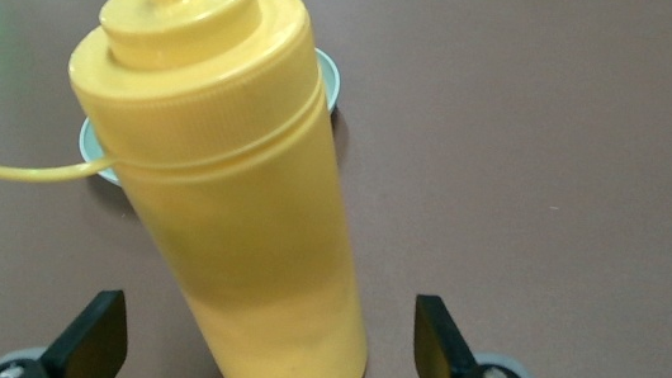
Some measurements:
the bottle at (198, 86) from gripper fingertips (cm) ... 9.3
